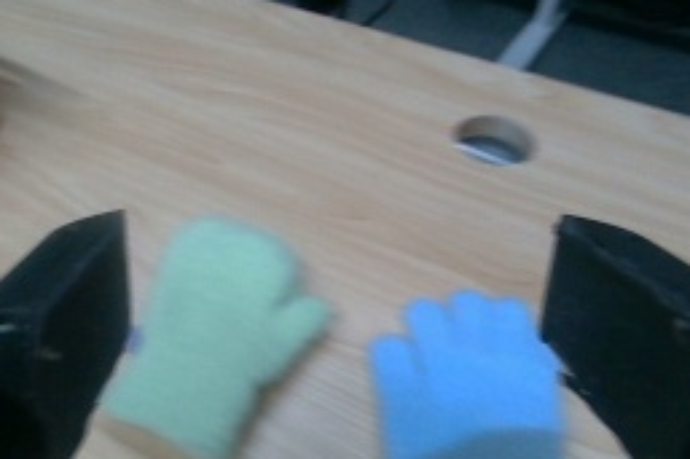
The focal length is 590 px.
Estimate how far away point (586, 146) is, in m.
0.364
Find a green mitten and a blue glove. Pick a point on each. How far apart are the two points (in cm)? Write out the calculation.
Green mitten: pixel (213, 331), depth: about 25.7 cm
Blue glove: pixel (476, 406), depth: about 23.9 cm
Gap across the image: about 11.4 cm
Depth gap = 25.7 - 23.9 = 1.8 cm
Total distance = sqrt(gap across the image^2 + depth gap^2) = sqrt(11.4^2 + 1.8^2) = 11.5 cm
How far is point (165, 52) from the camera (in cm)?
44.8
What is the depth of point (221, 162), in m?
0.362
